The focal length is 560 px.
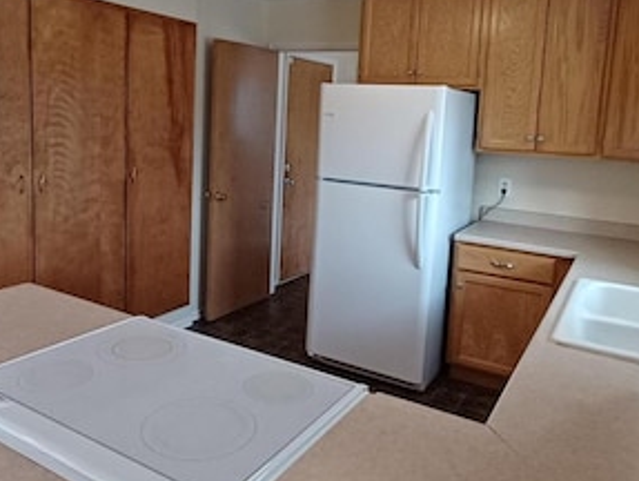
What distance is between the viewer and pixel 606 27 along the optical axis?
278 centimetres

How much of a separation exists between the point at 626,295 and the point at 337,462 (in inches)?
65.0

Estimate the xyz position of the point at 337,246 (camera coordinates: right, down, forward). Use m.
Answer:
(0.10, 0.01, 3.20)

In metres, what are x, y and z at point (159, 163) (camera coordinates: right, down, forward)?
(-0.98, -0.48, 3.34)

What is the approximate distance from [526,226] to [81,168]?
2.55 meters

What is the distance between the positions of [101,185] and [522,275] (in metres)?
2.27

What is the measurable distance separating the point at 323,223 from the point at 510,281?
3.41ft

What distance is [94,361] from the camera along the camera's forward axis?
4.21ft

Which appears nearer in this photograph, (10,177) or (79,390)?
(79,390)

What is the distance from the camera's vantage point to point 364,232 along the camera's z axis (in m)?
3.10

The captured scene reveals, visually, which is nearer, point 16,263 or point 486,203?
point 16,263

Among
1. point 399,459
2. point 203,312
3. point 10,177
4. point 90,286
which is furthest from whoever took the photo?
point 203,312

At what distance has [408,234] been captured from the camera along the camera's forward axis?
2.95 m

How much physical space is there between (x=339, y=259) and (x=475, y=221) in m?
0.93

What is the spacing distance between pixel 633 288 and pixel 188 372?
173 centimetres

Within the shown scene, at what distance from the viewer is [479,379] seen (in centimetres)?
325

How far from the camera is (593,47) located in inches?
111

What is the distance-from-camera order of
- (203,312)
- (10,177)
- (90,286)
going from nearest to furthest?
(10,177)
(90,286)
(203,312)

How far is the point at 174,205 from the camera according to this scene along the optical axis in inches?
139

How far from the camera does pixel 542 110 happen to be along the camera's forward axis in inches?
118

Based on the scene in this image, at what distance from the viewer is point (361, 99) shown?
297 centimetres

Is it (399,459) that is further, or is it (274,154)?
(274,154)

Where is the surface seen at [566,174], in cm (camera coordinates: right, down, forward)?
(143, -40, 327)
